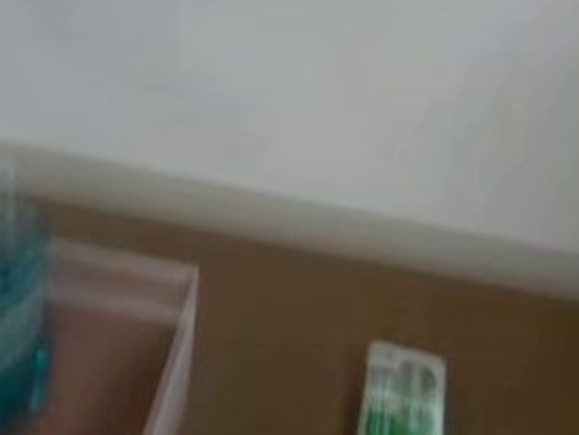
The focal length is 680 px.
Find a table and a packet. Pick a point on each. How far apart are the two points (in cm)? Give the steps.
Table: at (279, 318), depth ~ 55.5 cm
Packet: at (400, 421), depth ~ 44.7 cm
Gap in the image plane ~ 8.8 cm
Depth gap = 55.5 - 44.7 = 10.8 cm
Straight-line distance = sqrt(gap in the image plane**2 + depth gap**2) = sqrt(8.8**2 + 10.8**2) = 13.9 cm
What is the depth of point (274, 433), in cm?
45.8
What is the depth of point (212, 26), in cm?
60.6
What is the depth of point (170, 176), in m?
0.692
